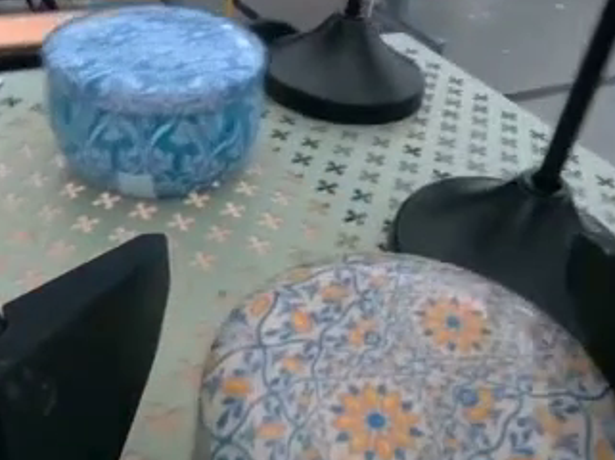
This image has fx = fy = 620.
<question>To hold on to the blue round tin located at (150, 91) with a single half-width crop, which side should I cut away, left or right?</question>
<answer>right</answer>
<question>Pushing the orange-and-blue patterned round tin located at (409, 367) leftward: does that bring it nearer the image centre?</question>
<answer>yes</answer>
